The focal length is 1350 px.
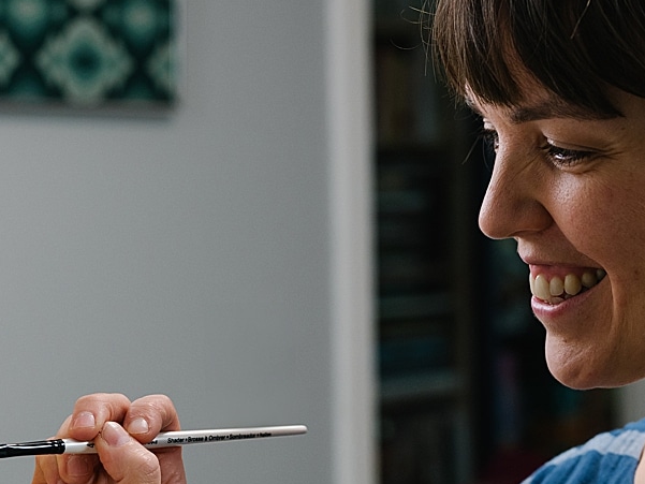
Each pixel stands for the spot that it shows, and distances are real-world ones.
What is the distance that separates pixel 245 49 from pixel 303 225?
310mm

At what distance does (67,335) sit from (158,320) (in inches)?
6.2

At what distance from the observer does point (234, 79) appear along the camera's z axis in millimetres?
2253

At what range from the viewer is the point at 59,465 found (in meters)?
0.80

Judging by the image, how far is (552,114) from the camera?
0.82 m

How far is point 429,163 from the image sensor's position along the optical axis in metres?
3.66

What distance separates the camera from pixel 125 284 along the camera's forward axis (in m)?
2.13

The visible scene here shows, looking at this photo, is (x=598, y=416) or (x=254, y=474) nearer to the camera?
(x=254, y=474)

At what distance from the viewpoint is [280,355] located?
2302mm

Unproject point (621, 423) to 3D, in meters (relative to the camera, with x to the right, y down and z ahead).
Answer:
(0.71, 0.43, 3.14)

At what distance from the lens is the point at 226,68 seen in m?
2.24

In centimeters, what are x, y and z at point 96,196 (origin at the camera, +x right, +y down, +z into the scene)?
(-34, -7, 211)

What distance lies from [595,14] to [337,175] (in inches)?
61.9

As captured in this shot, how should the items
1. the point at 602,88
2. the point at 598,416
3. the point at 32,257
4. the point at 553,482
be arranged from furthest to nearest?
the point at 598,416 → the point at 32,257 → the point at 553,482 → the point at 602,88

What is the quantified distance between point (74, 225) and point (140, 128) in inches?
7.6

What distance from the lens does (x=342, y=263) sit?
7.75ft

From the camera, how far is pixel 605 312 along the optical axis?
2.82 feet

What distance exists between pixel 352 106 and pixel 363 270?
29 centimetres

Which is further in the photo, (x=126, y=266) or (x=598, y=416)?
(x=598, y=416)

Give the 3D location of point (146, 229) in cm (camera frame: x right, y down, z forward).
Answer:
(-27, -2, 215)

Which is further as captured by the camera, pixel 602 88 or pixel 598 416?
pixel 598 416

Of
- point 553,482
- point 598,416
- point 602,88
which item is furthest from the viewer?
point 598,416

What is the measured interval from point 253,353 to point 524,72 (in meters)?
1.50
